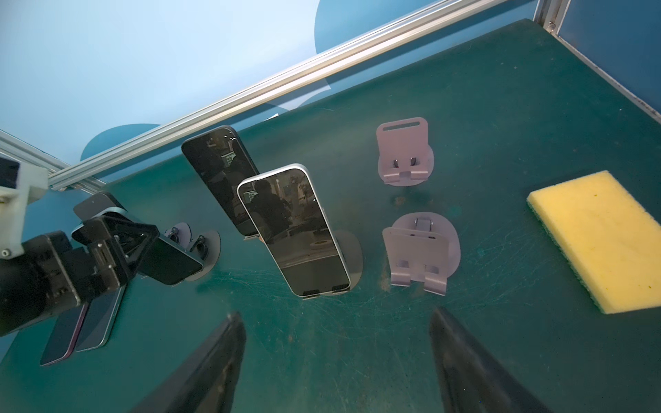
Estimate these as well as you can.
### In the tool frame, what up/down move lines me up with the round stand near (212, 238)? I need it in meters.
0.18 down

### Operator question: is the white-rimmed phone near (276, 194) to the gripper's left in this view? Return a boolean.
True

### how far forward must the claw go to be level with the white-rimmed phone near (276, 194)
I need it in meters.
0.13

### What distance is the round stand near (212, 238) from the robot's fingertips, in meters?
0.40

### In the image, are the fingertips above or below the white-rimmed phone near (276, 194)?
Below

